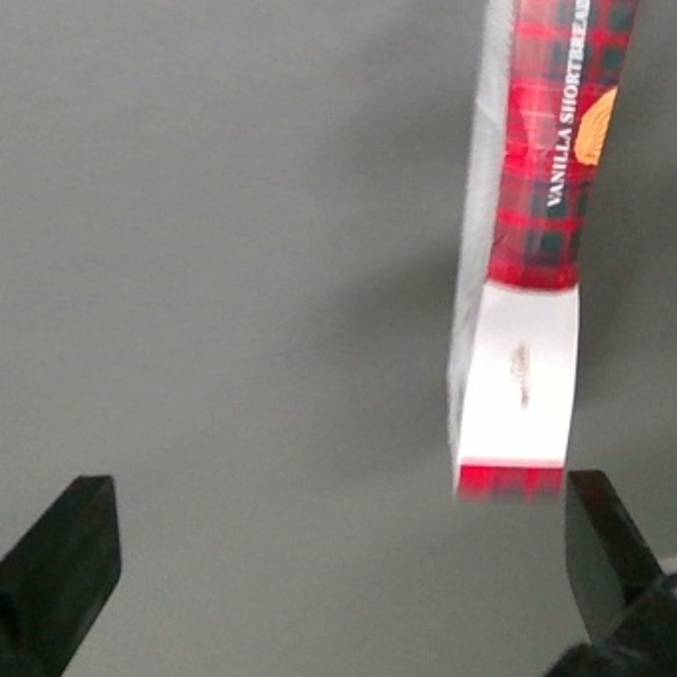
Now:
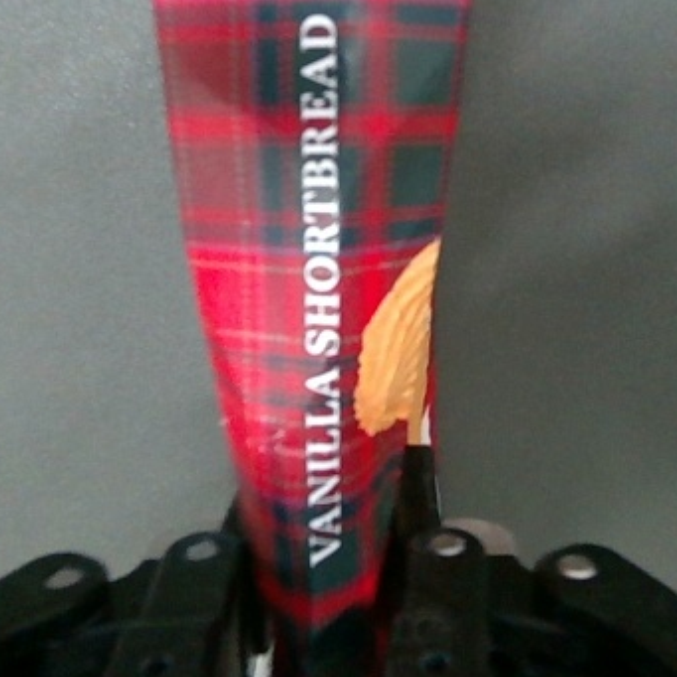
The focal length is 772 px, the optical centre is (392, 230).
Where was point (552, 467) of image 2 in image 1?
[619, 260]
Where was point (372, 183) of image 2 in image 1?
[594, 60]
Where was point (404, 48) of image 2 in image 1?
[607, 2]
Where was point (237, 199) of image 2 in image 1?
[536, 58]
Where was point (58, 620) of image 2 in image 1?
on the gripper
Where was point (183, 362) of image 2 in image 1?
[410, 182]
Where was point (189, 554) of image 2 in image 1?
on the gripper
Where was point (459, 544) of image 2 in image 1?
on the gripper
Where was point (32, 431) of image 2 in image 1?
[317, 220]
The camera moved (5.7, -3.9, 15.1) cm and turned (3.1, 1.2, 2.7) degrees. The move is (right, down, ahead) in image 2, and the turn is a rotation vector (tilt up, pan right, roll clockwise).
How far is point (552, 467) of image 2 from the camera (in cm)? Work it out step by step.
Match in image 1: (619, 260)
Lens distortion: small
Corrected for the turn = (619, 260) rotated by (-3.1, -1.2, -2.7) degrees = (604, 291)
Parallax in y = 291 - 467 = -176 px
Pixels from centre = 291 - 230 = 61 px
Depth = (focal length × move down - pixels from centre × move ahead) / parallax = (772 × (-3.9) - 61 × 15.1) / (-176) = (-3010.8 - 921.1) / (-176) = -3931.9 / (-176) = 22.3 cm
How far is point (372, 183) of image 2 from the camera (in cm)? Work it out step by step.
Match in image 1: (594, 60)
Lens distortion: small
Corrected for the turn = (594, 60) rotated by (-3.1, -1.2, -2.7) degrees = (568, 95)
Parallax in x = 568 - 372 = 196 px
Pixels from centre = 568 - 392 = 176 px
Depth = (focal length × move right - pixels from centre × move ahead) / parallax = (772 × 5.7 - 176 × 15.1) / 196 = (4400.4 - 2657.6) / 196 = 1742.8 / 196 = 8.9 cm
